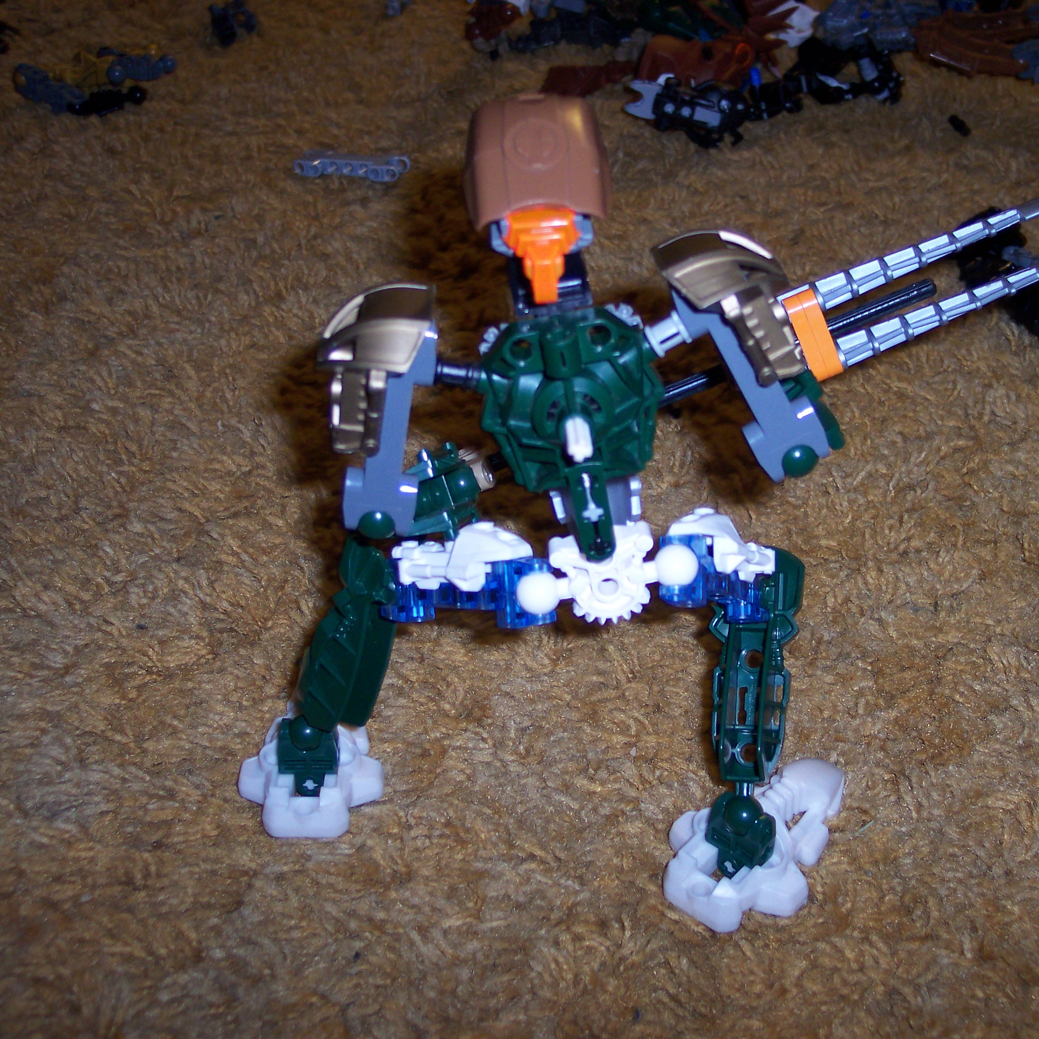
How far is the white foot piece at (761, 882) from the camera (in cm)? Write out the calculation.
Edge pixels: (664, 891), (840, 806)
Real size ≈ 5.1 cm
Size in the image = sqrt((840 - 664)^2 + (891 - 806)^2) = 195 px
Focal length ≈ 1520 px
Depth = focal length * real size / size in the image = 1520 * 5.1 / 195 = 39.8 cm
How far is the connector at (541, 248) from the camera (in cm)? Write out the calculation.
Edge pixels: (541, 204), (541, 304)
Real size ≈ 2.1 cm
Size in the image = 304 - 204 = 100 px
Depth = focal length * real size / size in the image = 1520 * 2.1 / 100 = 31.9 cm
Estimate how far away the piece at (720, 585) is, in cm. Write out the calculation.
Edge pixels: (660, 585), (768, 617)
Real size ≈ 2.8 cm
Size in the image = sqrt((768 - 660)^2 + (617 - 585)^2) = 113 px
Depth = focal length * real size / size in the image = 1520 * 2.8 / 113 = 37.7 cm
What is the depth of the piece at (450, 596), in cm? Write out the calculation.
Edge pixels: (395, 587), (549, 566)
Real size ≈ 3.8 cm
Size in the image = sqrt((549 - 395)^2 + (587 - 566)^2) = 155 px
Depth = focal length * real size / size in the image = 1520 * 3.8 / 155 = 37.3 cm
